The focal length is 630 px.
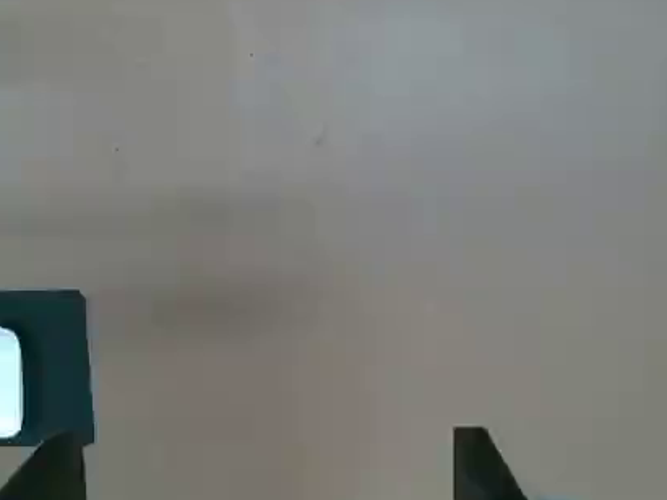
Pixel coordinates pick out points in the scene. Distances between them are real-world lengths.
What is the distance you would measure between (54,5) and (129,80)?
0.313 ft

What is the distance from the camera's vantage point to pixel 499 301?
0.620 m

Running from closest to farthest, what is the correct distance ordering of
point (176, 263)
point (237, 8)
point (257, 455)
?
point (237, 8) < point (176, 263) < point (257, 455)

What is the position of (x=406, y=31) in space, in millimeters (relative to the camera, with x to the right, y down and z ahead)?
(67, -203, 573)

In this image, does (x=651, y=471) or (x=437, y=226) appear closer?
(x=437, y=226)

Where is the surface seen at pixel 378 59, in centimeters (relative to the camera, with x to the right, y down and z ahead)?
(4.2, -17.8, 57.7)

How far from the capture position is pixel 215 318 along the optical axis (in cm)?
61.2

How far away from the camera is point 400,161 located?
594 millimetres

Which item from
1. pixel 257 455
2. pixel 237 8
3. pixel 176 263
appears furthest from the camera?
pixel 257 455

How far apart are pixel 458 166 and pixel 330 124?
128 millimetres

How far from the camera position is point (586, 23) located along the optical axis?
0.578 meters

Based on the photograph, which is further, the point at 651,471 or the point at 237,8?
the point at 651,471

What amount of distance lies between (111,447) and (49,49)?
0.391 meters

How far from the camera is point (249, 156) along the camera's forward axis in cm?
58.7

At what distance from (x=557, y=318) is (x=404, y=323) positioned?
14.9 cm

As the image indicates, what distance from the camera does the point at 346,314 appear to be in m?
0.617

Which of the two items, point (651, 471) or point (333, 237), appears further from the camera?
point (651, 471)

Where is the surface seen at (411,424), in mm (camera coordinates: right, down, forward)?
(77, 172, 638)

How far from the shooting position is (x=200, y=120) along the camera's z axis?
1.898 ft

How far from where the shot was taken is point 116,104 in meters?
0.572

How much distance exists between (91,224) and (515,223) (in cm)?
40.5

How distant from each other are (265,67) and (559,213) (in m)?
0.311

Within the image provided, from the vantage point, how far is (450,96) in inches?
23.06
